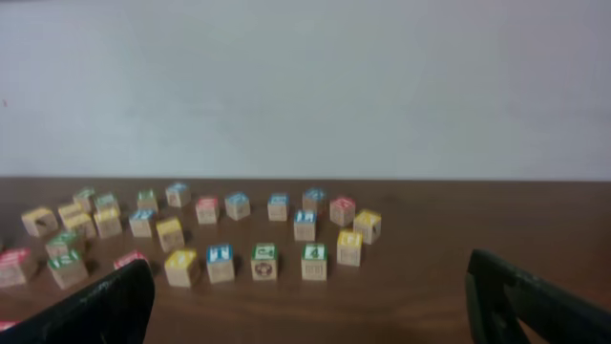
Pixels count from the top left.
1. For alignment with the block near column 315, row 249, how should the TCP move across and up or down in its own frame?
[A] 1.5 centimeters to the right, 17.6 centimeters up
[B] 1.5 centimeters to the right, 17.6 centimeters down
[B] 1.5 centimeters to the right, 17.6 centimeters down
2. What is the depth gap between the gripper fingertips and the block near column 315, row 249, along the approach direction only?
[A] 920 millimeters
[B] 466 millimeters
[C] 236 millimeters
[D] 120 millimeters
[C] 236 millimeters
